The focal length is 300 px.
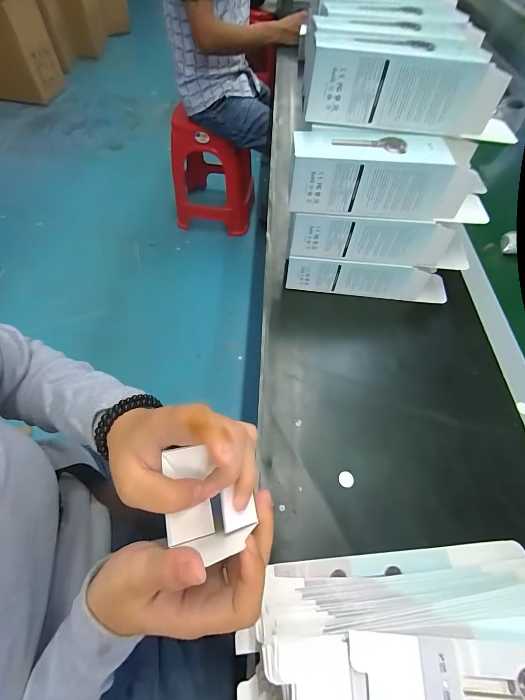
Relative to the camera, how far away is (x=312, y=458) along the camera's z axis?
0.322m

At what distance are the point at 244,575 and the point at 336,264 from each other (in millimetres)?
348

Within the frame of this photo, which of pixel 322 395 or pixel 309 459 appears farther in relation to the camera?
pixel 322 395

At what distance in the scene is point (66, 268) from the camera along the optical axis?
68.10 inches

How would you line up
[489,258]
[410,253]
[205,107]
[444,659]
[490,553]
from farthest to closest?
[205,107], [489,258], [410,253], [490,553], [444,659]

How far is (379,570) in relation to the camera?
269 millimetres

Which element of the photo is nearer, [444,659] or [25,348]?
[444,659]

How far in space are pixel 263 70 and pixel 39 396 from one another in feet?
7.820

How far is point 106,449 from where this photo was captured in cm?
22.8

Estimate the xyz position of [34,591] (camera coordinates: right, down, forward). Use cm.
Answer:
(-16.0, 17.0, 20.8)

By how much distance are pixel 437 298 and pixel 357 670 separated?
0.420 metres

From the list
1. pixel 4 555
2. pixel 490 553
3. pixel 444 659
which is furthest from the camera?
pixel 490 553

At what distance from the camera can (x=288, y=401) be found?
1.163 feet

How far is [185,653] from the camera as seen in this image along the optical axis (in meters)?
0.374

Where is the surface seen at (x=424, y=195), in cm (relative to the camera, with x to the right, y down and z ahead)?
(17.5, -16.7, 32.0)

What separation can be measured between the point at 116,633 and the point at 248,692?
13.4 centimetres

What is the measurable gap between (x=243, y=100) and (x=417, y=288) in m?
1.132

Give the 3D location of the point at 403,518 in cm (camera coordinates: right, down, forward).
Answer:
(13.7, 16.4, 28.9)

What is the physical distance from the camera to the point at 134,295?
6.253 feet

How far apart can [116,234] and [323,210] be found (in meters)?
1.720

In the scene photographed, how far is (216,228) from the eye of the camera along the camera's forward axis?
160.1cm

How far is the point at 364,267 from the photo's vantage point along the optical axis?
0.392m

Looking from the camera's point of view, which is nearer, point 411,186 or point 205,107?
point 411,186
